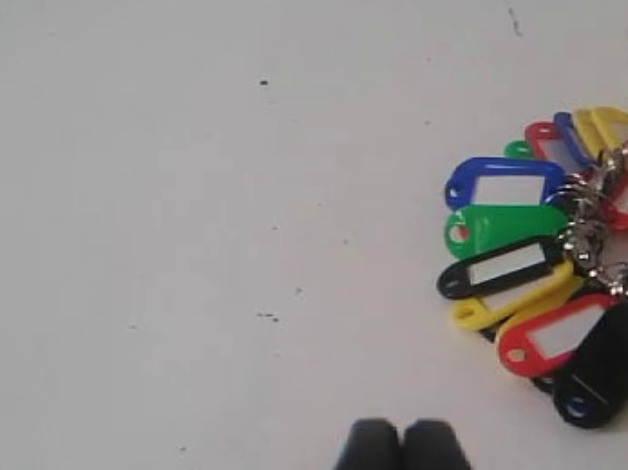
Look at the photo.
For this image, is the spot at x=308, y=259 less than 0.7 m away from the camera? yes
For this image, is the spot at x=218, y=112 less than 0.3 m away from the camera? no
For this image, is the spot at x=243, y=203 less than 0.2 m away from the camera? no
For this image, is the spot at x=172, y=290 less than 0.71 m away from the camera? yes
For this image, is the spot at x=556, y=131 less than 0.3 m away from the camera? no
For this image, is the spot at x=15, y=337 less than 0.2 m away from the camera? no
